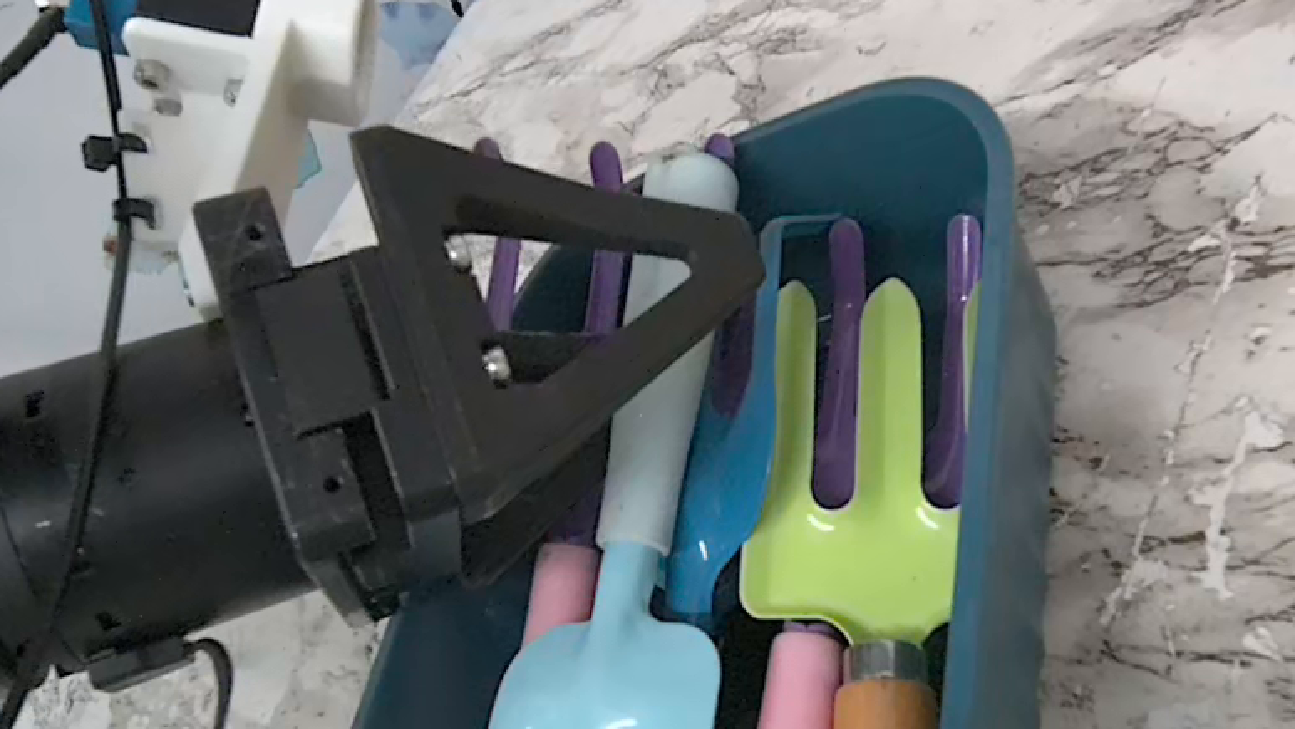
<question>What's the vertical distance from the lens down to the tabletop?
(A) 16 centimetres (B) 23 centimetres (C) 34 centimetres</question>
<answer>(B)</answer>
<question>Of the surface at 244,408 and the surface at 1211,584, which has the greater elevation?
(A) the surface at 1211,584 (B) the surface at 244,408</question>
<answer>(B)</answer>
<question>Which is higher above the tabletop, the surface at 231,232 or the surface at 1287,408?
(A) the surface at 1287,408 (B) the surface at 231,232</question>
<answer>(B)</answer>
